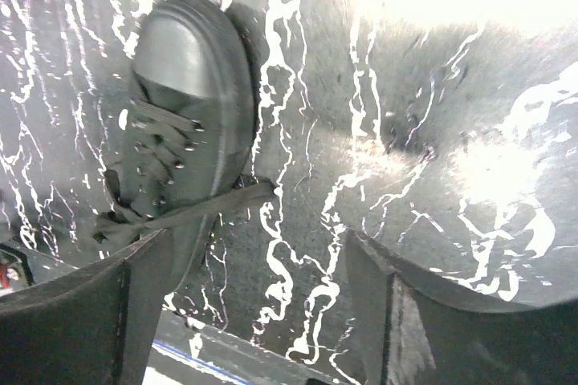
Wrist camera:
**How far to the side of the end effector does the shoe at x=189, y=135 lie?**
4.8cm left.

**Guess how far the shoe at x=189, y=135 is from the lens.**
23.0cm.

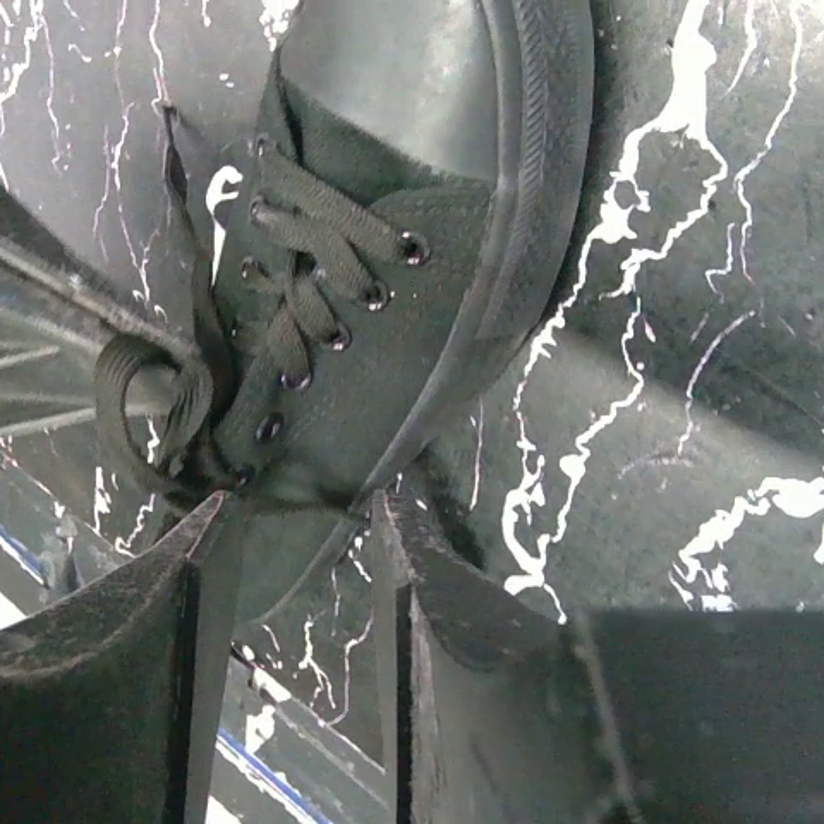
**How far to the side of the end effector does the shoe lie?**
1.7cm right.

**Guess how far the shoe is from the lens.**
18.8cm.

